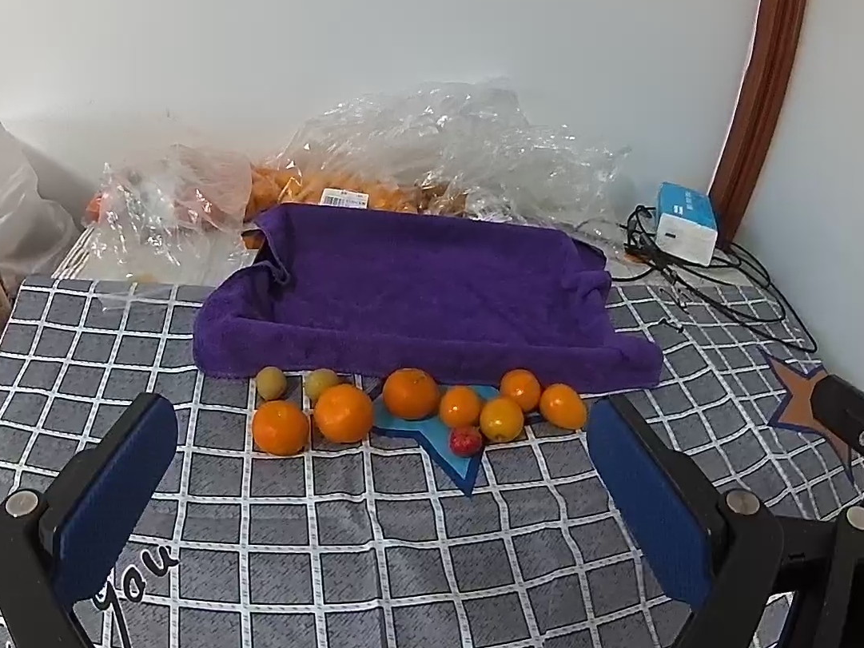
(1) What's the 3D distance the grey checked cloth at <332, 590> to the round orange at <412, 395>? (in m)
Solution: 0.153 m
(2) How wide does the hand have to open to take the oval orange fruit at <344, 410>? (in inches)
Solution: 1.7 in
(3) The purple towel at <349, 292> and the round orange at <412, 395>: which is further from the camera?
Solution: The purple towel
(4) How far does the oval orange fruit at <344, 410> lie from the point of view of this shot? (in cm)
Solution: 32.3 cm
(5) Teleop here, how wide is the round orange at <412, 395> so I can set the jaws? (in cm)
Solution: 4.2 cm
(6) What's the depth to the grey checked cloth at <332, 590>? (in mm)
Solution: 236 mm
